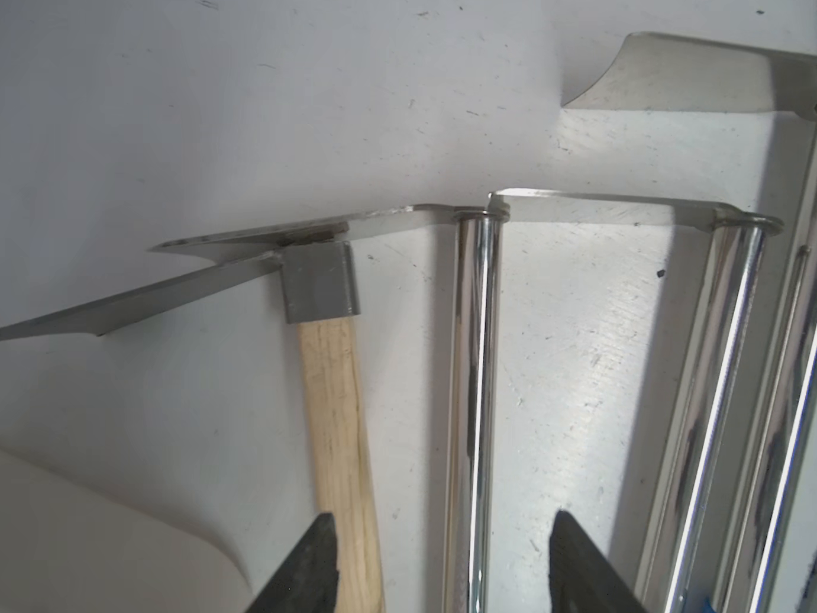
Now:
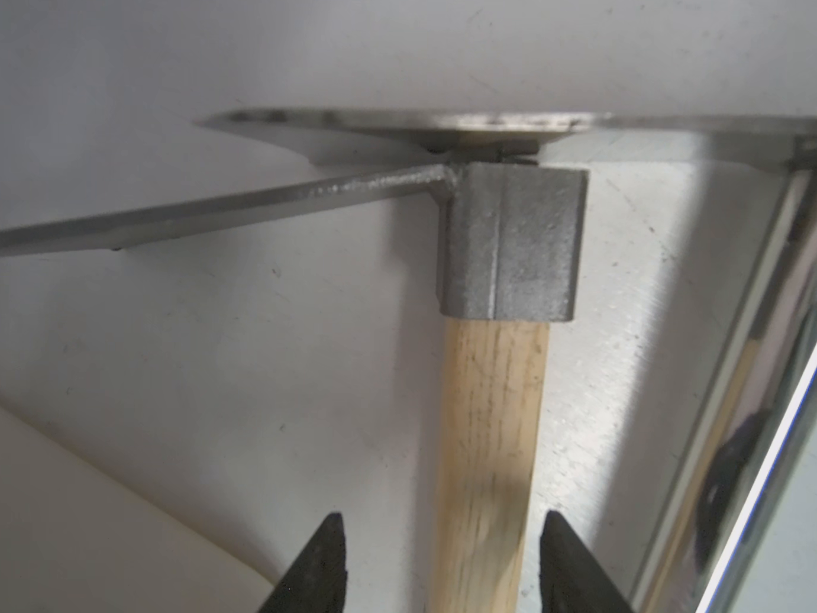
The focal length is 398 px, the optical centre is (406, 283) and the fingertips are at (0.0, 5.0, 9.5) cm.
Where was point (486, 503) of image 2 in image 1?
[332, 430]
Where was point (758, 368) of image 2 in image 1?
[464, 335]
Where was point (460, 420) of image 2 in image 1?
[309, 382]
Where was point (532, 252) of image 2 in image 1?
[328, 284]
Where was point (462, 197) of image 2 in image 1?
[285, 263]
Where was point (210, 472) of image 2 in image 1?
[171, 477]
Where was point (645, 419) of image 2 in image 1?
[438, 375]
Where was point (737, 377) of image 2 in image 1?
[456, 341]
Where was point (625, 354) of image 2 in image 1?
[418, 338]
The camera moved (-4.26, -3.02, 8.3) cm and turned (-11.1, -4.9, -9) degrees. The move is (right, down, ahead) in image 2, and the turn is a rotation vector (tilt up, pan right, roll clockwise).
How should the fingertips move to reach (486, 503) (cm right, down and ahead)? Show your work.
Match in image 1: (332, 430)
Lens distortion: small
Corrected for the turn = (332, 430) rotated by (11.1, 4.9, 9) degrees = (355, 336)
Parallax in y = 336 - 503 = -167 px
Pixels from centre = 336 - 283 = 53 px
Depth = (focal length * move down - pixels from centre * move ahead) / parallax = (398 * (-3.02) - 53 * 8.3) / (-167) = (-1201.96 - 439.9) / (-167) = -1641.86 / (-167) = 9.8 cm
Right of the camera ≈ 2.0 cm
Down from the camera ≈ 5.1 cm
From the fingertips = (right, down, depth) - fingertips = (2.0, 5.1, 9.8) - (0.0, 5.0, 9.5) = (2.0, 0.1, 0.3) cm
Between the fingers? yes
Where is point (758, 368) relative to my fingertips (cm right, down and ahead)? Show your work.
Match in image 1: (464, 335)
Lens distortion: small
Corrected for the turn = (464, 335) rotated by (11.1, 4.9, 9) degrees = (496, 269)
Parallax in x = 496 - 758 = -262 px
Pixels from centre = 496 - 406 = 90 px
Depth = (focal length * move right - pixels from centre * move ahead) / parallax = (398 * (-4.26) - 90 * 8.3) / (-262) = (-1695.48 - 747) / (-262) = -2442.48 / (-262) = 9.3 cm
Right of the camera = (x - centre x) * depth / focal length = (758 - 406) * 9.3 / 398 = 8.2 cm
Down from the camera = (y - centre y) * depth / focal length = (368 - 283) * 9.3 / 398 = 2.0 cm
From the fingertips = (right, down, depth) - fingertips = (8.2, 2.0, 9.3) - (0.0, 5.0, 9.5) = (8.2, -3.0, -0.2) cm
Between the fingers? no
